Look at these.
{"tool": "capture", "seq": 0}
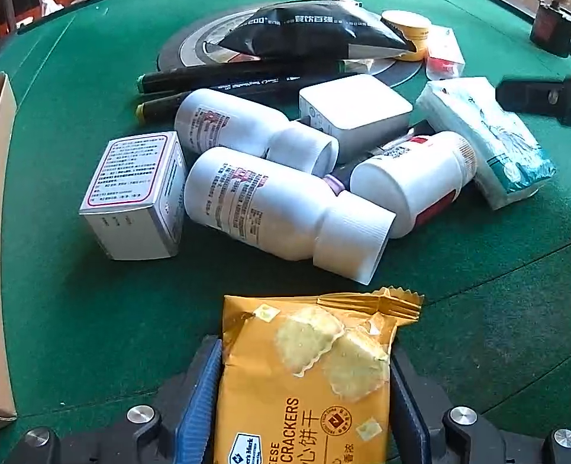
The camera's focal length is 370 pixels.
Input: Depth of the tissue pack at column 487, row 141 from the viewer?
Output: The z-distance from the camera to the tissue pack at column 487, row 141 is 0.151 metres.
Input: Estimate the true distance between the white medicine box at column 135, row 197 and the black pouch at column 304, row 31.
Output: distance from the white medicine box at column 135, row 197 to the black pouch at column 304, row 31 is roughly 0.156 metres
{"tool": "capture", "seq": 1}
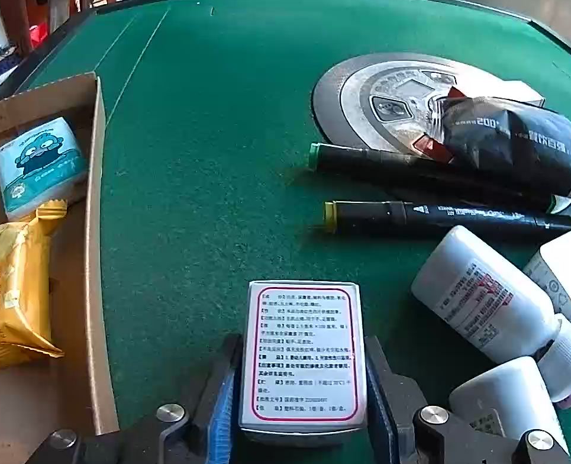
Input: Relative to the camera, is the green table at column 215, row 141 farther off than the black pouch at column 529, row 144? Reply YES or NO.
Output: YES.
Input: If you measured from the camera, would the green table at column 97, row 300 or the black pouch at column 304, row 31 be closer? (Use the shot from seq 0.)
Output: Of the green table at column 97, row 300 and the black pouch at column 304, row 31, the shallower in depth is the green table.
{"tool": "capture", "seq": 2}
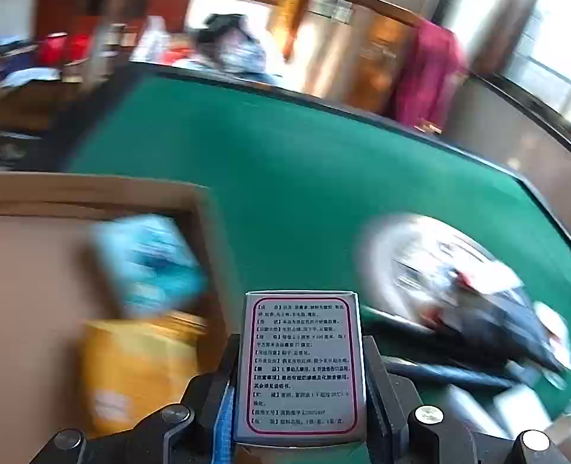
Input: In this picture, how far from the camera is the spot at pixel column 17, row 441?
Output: The z-distance from the camera to the spot at pixel column 17, row 441 is 0.121 metres.
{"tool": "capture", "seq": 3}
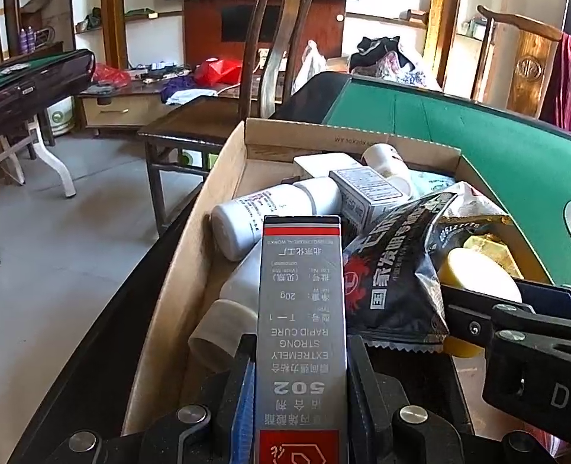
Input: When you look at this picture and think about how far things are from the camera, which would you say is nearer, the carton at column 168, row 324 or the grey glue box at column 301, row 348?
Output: When the carton at column 168, row 324 and the grey glue box at column 301, row 348 are compared by distance to the camera, the closer is the grey glue box.
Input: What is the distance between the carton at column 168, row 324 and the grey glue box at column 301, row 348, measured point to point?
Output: The real-world distance between the carton at column 168, row 324 and the grey glue box at column 301, row 348 is approximately 0.071 metres.
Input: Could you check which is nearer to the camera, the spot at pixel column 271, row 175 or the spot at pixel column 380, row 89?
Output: Comparing the spot at pixel column 271, row 175 and the spot at pixel column 380, row 89, the smaller distance from the camera belongs to the spot at pixel column 271, row 175.
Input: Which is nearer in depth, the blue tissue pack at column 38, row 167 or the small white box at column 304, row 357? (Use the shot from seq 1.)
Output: Of the blue tissue pack at column 38, row 167 and the small white box at column 304, row 357, the shallower in depth is the small white box.
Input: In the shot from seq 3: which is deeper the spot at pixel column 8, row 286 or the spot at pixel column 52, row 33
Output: Looking at the spot at pixel column 8, row 286 and the spot at pixel column 52, row 33, the one further back is the spot at pixel column 52, row 33.
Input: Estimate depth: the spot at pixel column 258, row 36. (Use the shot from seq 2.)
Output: In camera coordinates, the spot at pixel column 258, row 36 has a depth of 1.657 metres.
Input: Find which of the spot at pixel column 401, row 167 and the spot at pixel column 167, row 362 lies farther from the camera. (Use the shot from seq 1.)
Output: When the spot at pixel column 401, row 167 and the spot at pixel column 167, row 362 are compared by camera distance, the farther is the spot at pixel column 401, row 167.
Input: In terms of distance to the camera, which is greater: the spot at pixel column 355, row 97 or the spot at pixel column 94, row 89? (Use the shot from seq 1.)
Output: Of the spot at pixel column 355, row 97 and the spot at pixel column 94, row 89, the more remote from the camera is the spot at pixel column 355, row 97.
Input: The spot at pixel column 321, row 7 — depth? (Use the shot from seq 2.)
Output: Measured from the camera, the spot at pixel column 321, row 7 is 1.846 metres away.
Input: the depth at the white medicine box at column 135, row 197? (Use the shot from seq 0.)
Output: The distance from the camera to the white medicine box at column 135, row 197 comes out to 0.131 metres.
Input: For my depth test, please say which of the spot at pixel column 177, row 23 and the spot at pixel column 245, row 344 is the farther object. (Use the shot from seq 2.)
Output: Looking at the spot at pixel column 177, row 23 and the spot at pixel column 245, row 344, the one further back is the spot at pixel column 177, row 23.
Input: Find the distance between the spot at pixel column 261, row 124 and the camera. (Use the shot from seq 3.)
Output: The distance from the camera to the spot at pixel column 261, row 124 is 0.304 metres.
